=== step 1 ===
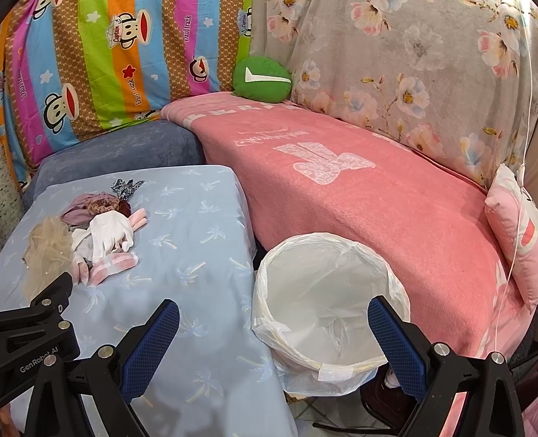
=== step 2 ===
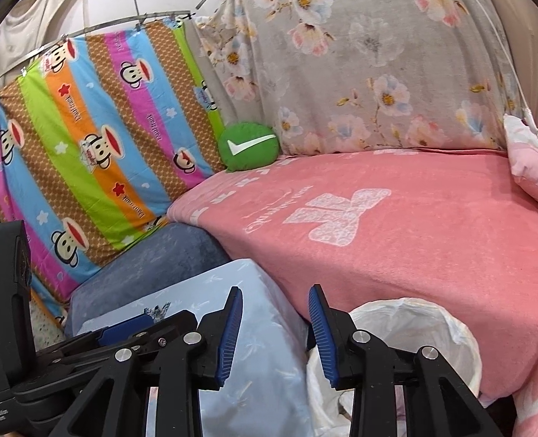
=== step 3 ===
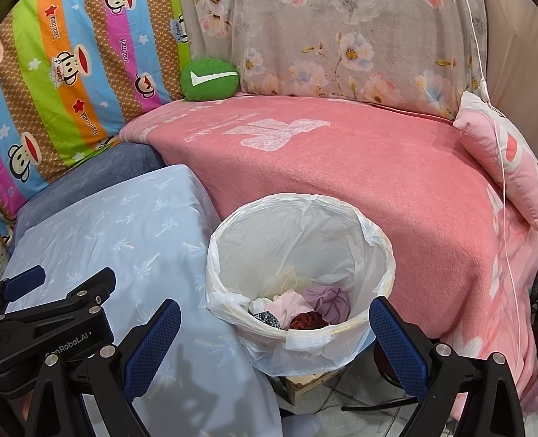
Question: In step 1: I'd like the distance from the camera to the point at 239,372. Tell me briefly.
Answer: Roughly 22.9 centimetres.

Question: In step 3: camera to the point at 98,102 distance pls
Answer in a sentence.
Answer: That's 81.1 centimetres.

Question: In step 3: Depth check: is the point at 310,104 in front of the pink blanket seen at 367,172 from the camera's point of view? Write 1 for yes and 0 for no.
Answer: 0

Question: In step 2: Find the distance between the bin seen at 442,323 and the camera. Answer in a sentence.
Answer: It's 25.1 centimetres away.

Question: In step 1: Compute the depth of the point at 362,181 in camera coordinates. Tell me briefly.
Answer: Maybe 55.4 centimetres.

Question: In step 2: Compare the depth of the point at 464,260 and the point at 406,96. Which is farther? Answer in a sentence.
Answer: My answer is the point at 406,96.

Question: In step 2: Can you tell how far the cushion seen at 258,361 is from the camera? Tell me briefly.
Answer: Roughly 32.1 centimetres.

